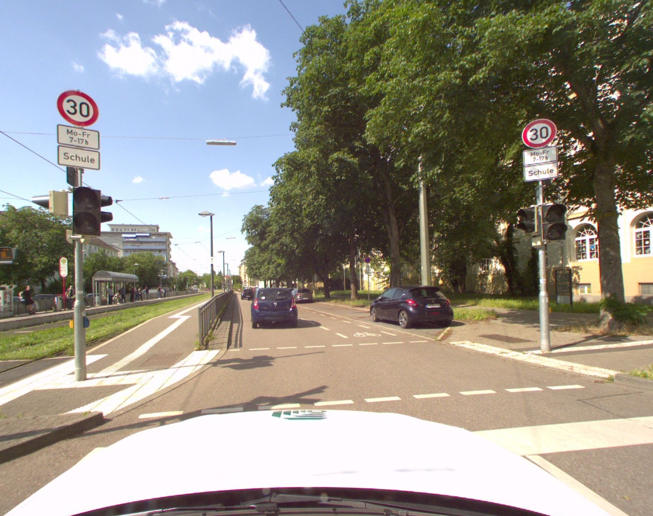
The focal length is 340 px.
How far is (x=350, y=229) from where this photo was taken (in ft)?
92.6

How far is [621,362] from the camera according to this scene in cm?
640

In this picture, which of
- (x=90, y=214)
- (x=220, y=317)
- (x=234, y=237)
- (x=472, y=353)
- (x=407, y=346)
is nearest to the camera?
(x=90, y=214)

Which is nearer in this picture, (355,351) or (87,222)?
(87,222)

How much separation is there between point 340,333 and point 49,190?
8.06 meters

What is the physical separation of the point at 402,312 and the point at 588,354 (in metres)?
5.29

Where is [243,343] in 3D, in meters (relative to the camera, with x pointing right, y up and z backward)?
(-2.22, -2.23, -8.64)

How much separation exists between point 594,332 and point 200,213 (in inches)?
547

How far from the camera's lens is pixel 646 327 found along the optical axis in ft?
29.9

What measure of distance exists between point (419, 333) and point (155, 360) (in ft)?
23.8

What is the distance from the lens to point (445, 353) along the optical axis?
727 cm

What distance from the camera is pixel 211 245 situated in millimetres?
14260

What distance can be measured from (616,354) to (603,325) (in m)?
3.27

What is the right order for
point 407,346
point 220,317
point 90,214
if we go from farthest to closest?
point 220,317
point 407,346
point 90,214

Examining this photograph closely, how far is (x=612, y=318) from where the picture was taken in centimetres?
948

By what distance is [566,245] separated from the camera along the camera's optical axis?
2377cm

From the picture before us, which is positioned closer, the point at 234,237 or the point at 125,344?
the point at 125,344

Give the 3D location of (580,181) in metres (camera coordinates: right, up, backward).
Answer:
(7.05, 2.07, -10.40)

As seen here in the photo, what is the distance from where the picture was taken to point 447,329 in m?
10.8

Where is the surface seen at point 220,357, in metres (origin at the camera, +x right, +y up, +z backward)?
(-2.26, -2.06, -6.76)

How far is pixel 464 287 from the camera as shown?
4430 cm

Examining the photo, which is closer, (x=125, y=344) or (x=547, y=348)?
(x=547, y=348)

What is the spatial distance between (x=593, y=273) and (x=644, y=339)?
53.3ft
